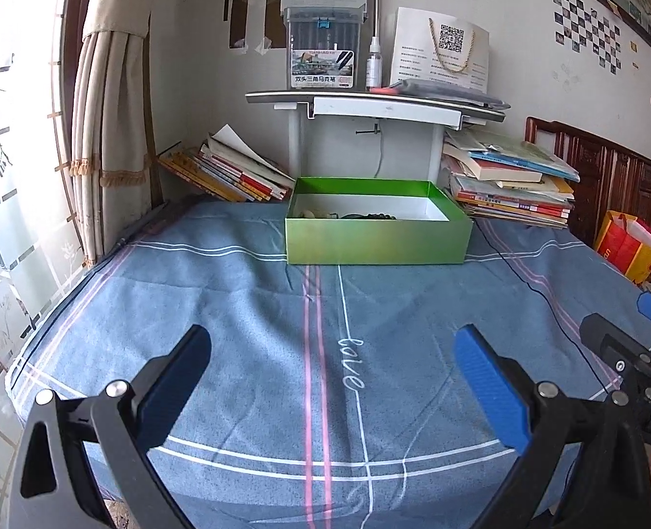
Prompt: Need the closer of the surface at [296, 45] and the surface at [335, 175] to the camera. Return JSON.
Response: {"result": "surface at [296, 45]"}

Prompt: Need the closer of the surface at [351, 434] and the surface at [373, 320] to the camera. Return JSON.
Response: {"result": "surface at [351, 434]"}

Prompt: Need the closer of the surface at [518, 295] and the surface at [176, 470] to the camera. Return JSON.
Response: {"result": "surface at [176, 470]"}

